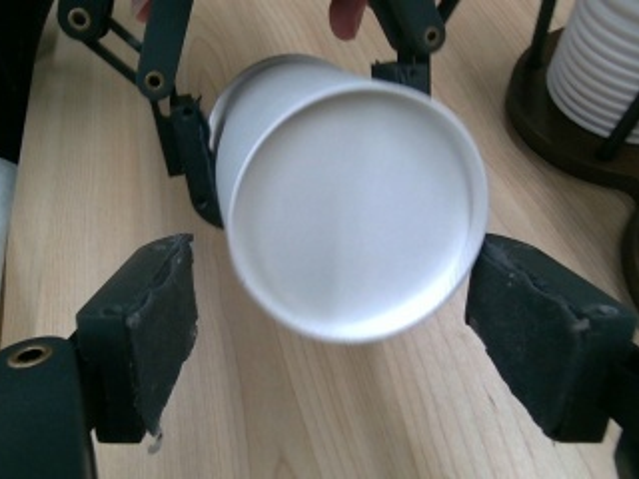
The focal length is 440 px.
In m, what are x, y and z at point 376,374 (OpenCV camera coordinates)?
(0.022, 0.052, 0.170)

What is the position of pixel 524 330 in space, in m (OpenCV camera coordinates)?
(0.037, 0.017, 0.081)

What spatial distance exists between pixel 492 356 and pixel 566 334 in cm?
2.5

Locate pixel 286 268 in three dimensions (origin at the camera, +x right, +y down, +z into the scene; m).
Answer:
(-0.008, 0.007, 0.103)

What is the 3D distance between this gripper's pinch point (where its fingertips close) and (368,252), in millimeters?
13

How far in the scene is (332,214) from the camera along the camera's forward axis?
0.100 m

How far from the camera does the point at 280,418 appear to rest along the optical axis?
16.6 cm

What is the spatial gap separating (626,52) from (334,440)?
0.181m

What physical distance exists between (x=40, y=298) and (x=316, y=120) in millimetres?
197

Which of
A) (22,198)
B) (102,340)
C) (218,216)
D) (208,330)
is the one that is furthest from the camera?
(22,198)

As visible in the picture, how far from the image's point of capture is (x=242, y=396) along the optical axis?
17.2 cm

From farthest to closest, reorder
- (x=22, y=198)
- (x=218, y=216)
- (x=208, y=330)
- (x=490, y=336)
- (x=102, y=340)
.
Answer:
(x=22, y=198), (x=208, y=330), (x=218, y=216), (x=490, y=336), (x=102, y=340)

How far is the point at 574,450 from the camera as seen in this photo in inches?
5.91

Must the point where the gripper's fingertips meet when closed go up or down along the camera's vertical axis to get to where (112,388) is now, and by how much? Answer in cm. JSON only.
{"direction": "down", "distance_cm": 1.7}

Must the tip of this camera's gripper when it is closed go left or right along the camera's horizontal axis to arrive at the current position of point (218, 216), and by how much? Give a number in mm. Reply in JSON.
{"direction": "left", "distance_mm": 35}

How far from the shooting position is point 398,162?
8.6 cm

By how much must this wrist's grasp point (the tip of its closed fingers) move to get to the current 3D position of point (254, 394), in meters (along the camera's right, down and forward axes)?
(-0.029, 0.055, 0.059)

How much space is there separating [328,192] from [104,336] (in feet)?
0.181

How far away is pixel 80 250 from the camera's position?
0.220m

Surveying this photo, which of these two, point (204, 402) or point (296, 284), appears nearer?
point (296, 284)

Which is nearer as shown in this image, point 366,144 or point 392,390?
point 366,144

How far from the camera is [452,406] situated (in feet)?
0.530

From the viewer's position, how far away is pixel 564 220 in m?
0.194

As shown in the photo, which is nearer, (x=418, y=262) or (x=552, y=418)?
(x=552, y=418)

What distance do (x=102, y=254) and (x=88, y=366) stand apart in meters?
0.169

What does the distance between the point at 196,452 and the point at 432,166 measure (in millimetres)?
142

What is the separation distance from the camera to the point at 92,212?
0.760 ft
